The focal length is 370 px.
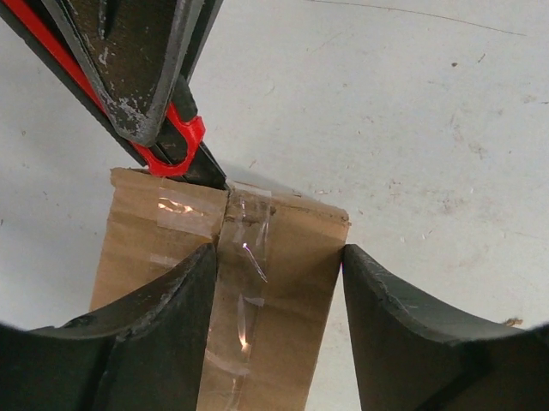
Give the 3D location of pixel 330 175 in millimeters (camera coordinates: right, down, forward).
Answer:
(39, -21, 255)

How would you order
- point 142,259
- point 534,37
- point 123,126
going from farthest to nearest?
point 534,37 > point 142,259 > point 123,126

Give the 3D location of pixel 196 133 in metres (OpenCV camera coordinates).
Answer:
(-0.029, -0.027, 0.138)

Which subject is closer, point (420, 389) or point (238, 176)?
point (420, 389)

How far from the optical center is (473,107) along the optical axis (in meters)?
0.229

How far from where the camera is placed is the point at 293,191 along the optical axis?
262mm

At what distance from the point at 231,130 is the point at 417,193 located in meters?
0.139

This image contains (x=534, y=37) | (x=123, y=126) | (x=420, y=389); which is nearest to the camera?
(x=420, y=389)

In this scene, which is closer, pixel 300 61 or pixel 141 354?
pixel 141 354

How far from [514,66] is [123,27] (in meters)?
0.226

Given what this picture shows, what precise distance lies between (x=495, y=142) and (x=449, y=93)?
0.042 metres

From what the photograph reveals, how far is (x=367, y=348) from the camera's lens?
0.104 metres

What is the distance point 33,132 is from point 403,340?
35.4 centimetres

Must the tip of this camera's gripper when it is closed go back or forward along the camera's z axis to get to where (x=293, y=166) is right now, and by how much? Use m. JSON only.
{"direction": "forward", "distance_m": 0.112}

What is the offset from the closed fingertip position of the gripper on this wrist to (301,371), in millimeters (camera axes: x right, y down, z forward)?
(9, 50, 1)

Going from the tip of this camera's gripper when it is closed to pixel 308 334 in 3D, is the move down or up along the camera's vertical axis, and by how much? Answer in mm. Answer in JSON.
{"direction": "down", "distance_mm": 34}

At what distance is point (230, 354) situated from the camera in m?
0.152

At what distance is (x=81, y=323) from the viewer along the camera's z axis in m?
0.074

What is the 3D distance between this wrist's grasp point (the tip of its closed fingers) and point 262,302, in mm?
23

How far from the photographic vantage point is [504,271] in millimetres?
227

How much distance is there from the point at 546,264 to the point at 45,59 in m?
0.278

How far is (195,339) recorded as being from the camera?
10.8 centimetres

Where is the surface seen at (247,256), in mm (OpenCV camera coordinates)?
(-11, 21, 149)

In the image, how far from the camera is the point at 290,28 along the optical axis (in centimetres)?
25.9

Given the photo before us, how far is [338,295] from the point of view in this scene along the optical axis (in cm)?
25.6

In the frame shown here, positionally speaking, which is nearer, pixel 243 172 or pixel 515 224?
pixel 515 224

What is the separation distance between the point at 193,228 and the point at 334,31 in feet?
0.586
